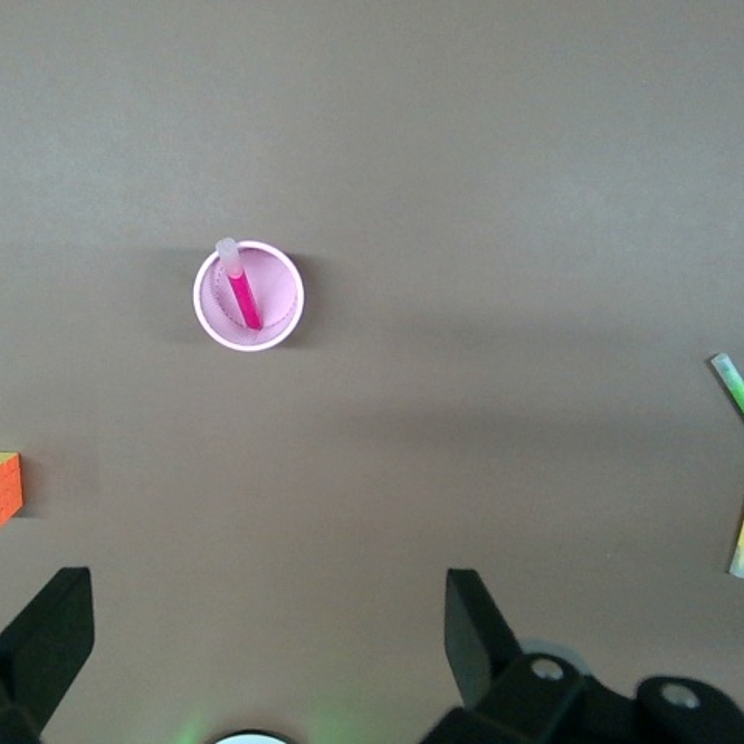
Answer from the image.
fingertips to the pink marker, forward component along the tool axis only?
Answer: That'd be 31.8 cm.
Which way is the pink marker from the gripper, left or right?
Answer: Left, I think.
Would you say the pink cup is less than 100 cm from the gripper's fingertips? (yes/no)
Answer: Yes
